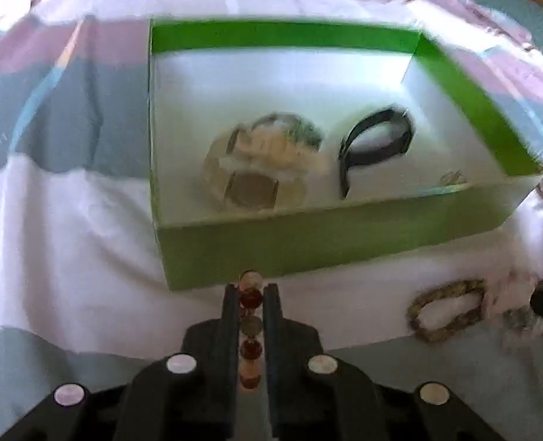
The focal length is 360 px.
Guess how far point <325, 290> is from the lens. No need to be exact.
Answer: 9 in
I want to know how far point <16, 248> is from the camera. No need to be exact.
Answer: 7 in
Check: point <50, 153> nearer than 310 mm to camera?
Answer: Yes
